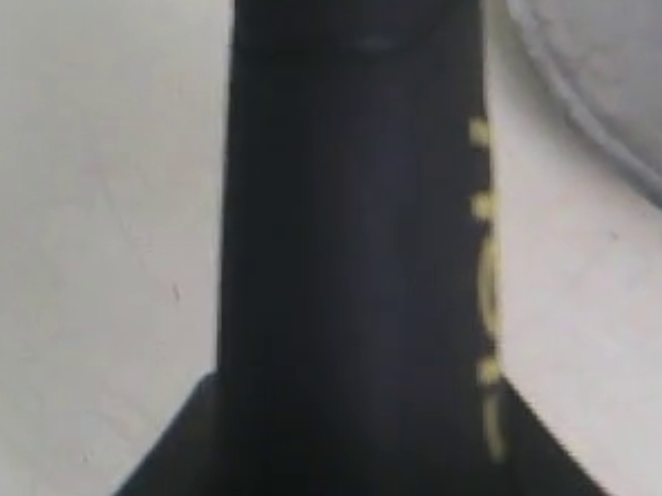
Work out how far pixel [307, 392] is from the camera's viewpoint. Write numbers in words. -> seventy-nine millimetres
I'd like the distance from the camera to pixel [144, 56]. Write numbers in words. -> three hundred four millimetres
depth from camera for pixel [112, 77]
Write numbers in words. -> three hundred eight millimetres
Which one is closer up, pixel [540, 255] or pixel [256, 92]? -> pixel [256, 92]
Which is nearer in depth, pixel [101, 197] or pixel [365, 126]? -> pixel [365, 126]
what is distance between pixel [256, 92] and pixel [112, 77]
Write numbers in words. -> two hundred thirty-three millimetres
